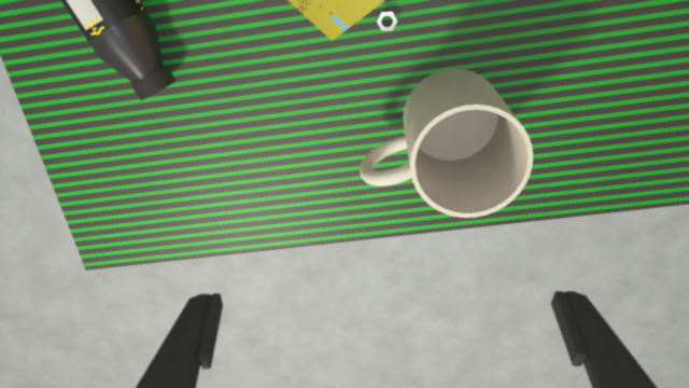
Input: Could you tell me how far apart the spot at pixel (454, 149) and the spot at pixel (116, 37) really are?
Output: 25.9 centimeters
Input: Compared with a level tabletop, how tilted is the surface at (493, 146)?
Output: 90 deg
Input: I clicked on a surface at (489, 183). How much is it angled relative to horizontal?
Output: 90 deg
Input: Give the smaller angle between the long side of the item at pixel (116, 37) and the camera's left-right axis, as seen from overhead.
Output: 63 deg
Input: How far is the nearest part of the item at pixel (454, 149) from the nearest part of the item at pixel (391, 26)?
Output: 4.4 centimeters
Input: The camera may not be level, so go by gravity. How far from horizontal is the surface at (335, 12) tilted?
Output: 64 deg
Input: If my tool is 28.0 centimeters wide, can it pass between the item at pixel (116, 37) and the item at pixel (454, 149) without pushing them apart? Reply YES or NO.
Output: NO
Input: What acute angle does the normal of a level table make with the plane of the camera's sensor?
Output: 65 deg
